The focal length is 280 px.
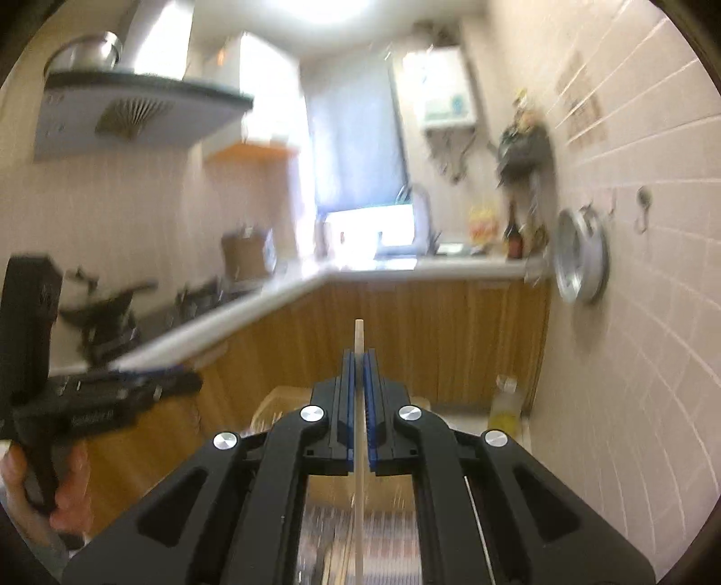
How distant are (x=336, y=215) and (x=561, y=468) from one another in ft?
6.193

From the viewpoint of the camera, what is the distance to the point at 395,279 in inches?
47.85

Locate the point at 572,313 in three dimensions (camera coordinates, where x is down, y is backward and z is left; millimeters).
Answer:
(66, -690, -677)

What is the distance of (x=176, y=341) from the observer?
61.3 cm

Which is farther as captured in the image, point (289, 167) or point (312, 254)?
point (312, 254)

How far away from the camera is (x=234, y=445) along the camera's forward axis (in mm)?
61

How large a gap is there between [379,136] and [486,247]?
3.134 feet

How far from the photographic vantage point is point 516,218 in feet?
3.321

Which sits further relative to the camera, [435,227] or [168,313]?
[435,227]

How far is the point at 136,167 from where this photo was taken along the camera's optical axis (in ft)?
2.809

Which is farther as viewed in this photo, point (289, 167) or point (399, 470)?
point (289, 167)

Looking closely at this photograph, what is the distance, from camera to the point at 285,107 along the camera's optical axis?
50.86 inches

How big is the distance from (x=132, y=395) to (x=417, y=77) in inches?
69.93

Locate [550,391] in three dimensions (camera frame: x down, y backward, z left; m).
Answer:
(0.388, -0.857, -0.754)

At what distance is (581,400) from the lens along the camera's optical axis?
1.768ft

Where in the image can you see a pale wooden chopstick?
(359, 450)

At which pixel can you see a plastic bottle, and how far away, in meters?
(505,405), 1.095 meters

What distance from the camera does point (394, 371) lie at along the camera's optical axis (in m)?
1.382

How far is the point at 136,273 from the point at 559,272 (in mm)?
1619
